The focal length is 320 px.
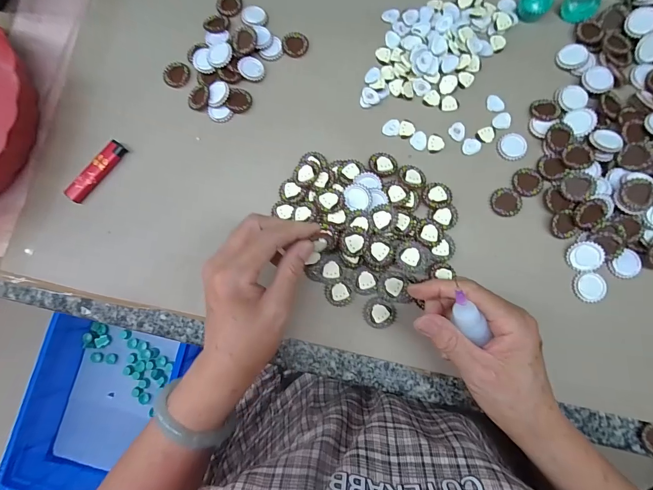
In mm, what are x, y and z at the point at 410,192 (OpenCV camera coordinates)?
(83, -52, 320)

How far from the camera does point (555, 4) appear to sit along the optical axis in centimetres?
34.0

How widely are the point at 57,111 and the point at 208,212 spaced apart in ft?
0.659

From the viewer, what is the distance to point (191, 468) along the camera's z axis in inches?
10.30

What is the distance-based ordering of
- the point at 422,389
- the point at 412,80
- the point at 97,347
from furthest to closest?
1. the point at 97,347
2. the point at 412,80
3. the point at 422,389

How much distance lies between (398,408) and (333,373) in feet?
0.222

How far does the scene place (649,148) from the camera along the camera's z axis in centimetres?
30.3

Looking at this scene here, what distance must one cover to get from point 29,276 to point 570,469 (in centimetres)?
50.1

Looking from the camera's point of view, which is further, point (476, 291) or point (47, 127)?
point (47, 127)

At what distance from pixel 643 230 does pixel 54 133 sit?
0.612 metres

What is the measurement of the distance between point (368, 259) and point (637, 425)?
0.934ft

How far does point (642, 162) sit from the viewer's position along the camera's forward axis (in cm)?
30.0

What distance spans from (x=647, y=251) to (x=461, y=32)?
0.278 meters

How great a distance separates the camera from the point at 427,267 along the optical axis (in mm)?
308

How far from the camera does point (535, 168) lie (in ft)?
1.057

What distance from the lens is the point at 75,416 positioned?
106.4cm

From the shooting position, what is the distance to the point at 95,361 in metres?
1.068

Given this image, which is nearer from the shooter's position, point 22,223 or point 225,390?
point 225,390

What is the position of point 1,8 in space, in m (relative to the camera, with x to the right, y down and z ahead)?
(-0.400, -0.291, 0.400)

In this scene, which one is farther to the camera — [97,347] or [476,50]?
[97,347]

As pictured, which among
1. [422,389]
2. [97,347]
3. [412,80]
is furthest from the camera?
[97,347]

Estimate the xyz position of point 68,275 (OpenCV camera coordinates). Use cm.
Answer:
(-26.1, 3.0, 32.9)

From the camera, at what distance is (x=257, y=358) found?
0.235 metres
